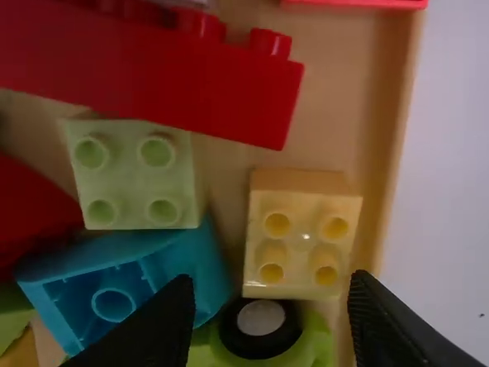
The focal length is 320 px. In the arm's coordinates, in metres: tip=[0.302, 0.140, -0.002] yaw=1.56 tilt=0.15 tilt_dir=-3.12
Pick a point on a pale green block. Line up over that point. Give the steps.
Pale green block: at (132, 172)
Where the gripper would land: (273, 282)
Error right in the picture ≈ -0.036 m
Error up in the picture ≈ 0.037 m
Picture right, in the arm's axes = (cos(yaw), sin(yaw)) = (cos(1.56), sin(1.56)) = (0.011, 1.000)
Picture up, in the arm's axes = (-sin(yaw), cos(yaw)) = (-1.000, 0.011)
Move = error right × picture right + error up × picture up = -0.036 × (0.011, 1.000) + 0.037 × (-1.000, 0.011) = (-0.037, -0.036) m
New position = tip + move = (0.302, 0.140) + (-0.037, -0.036) = (0.265, 0.104) m
Length of the move = √((-0.037)² + (-0.036)²) = 0.052 m
Lined up already (within 0.02 m)? 0.052 ≥ 0.02, so no
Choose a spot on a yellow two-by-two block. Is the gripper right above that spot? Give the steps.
Yellow two-by-two block: at (302, 235)
Where the gripper would land: (273, 282)
Error right in the picture ≈ 0.009 m
Error up in the picture ≈ 0.016 m
Picture right, in the arm's axes = (cos(yaw), sin(yaw)) = (cos(1.56), sin(1.56)) = (0.011, 1.000)
Picture up, in the arm's axes = (-sin(yaw), cos(yaw)) = (-1.000, 0.011)
Move = error right × picture right + error up × picture up = 0.009 × (0.011, 1.000) + 0.016 × (-1.000, 0.011) = (-0.016, 0.009) m
New position = tip + move = (0.302, 0.140) + (-0.016, 0.009) = (0.286, 0.149) m
Length of the move = √((-0.016)² + 0.009²) = 0.018 m
Lined up (within 0.02 m)? 0.018 < 0.02, so yes
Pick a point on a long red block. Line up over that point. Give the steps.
Long red block: at (165, 64)
Where the gripper would land: (273, 282)
Error right in the picture ≈ -0.021 m
Error up in the picture ≈ 0.064 m
Picture right, in the arm's axes = (cos(yaw), sin(yaw)) = (cos(1.56), sin(1.56)) = (0.011, 1.000)
Picture up, in the arm's axes = (-sin(yaw), cos(yaw)) = (-1.000, 0.011)
Move = error right × picture right + error up × picture up = -0.021 × (0.011, 1.000) + 0.064 × (-1.000, 0.011) = (-0.064, -0.020) m
New position = tip + move = (0.302, 0.140) + (-0.064, -0.020) = (0.238, 0.120) m
Length of the move = √((-0.064)² + (-0.020)²) = 0.067 m
Lined up already (within 0.02 m)? 0.067 ≥ 0.02, so no
